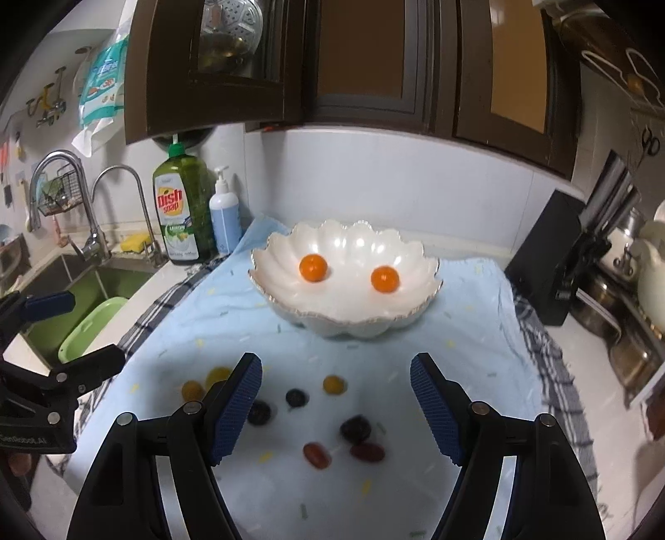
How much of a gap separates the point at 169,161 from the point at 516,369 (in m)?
0.65

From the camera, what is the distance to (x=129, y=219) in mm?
548

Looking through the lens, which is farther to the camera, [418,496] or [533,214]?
[533,214]

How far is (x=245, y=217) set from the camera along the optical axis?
20.36 inches

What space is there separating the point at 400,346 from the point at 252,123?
48.3 centimetres

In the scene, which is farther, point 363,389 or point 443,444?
point 363,389

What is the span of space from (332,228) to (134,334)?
1.303 ft

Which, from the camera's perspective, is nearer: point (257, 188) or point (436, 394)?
point (436, 394)

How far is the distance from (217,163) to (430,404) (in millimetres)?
548

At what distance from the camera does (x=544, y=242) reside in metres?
0.33

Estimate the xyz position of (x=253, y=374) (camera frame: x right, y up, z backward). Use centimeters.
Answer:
(-3.6, -3.9, -10.5)

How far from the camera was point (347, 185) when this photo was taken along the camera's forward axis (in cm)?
45.6

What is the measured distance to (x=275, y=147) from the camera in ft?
1.39

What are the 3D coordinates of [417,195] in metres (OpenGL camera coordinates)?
(0.156, 0.172, -0.449)

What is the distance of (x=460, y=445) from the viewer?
6.1 centimetres

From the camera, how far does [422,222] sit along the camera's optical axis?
18.83 inches

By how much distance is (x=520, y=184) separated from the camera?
39.0cm
